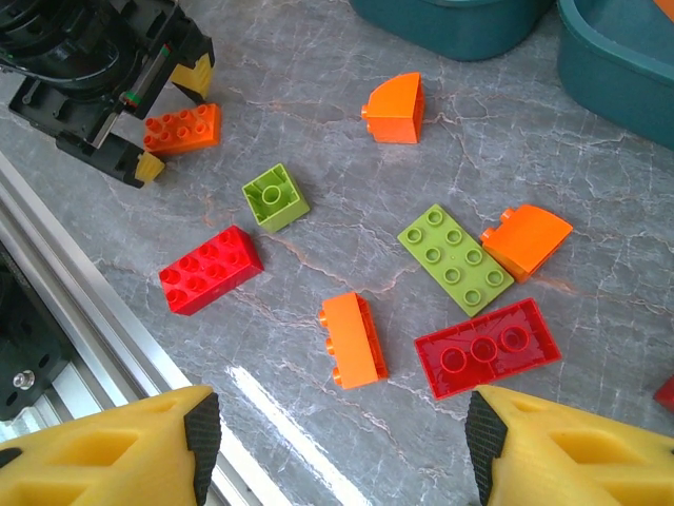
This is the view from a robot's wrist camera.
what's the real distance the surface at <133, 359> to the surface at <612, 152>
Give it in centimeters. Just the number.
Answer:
33.5
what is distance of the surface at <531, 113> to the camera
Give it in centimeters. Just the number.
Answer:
25.5
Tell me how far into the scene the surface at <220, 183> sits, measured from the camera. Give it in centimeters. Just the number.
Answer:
30.7
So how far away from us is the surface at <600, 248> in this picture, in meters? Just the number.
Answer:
0.223
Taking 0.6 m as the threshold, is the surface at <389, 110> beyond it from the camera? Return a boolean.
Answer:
false
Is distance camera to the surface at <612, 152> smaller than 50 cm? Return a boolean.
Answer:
true
